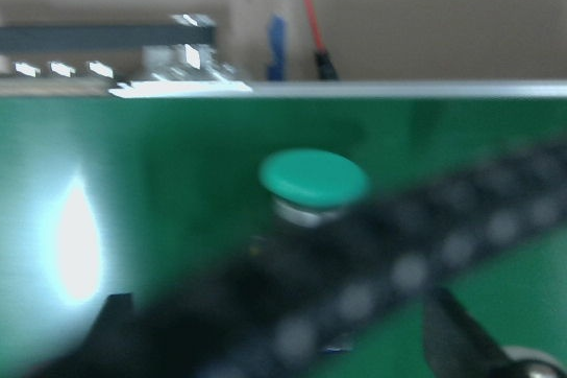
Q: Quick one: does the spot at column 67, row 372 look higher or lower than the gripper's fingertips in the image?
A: Lower.
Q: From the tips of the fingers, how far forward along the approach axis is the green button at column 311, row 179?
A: Approx. 2.9 cm.
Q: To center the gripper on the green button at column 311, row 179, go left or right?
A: right
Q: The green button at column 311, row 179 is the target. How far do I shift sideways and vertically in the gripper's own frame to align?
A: Right 1.6 cm / up 3.5 cm.
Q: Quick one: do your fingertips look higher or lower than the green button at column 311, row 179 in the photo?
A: Lower.
